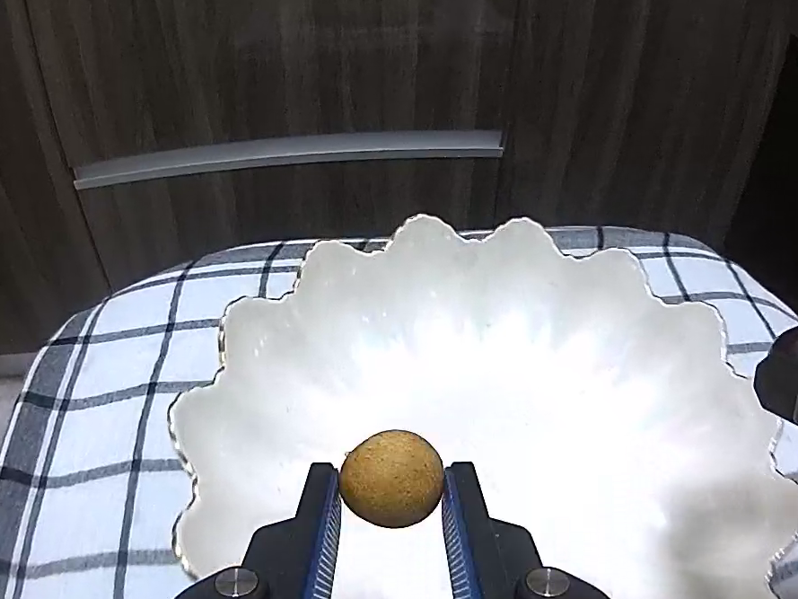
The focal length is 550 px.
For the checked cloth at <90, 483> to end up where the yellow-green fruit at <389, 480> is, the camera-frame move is 16 cm right, 5 cm up and 15 cm back.
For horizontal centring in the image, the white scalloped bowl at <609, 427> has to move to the left.
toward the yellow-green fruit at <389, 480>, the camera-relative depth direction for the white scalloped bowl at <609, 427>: closer
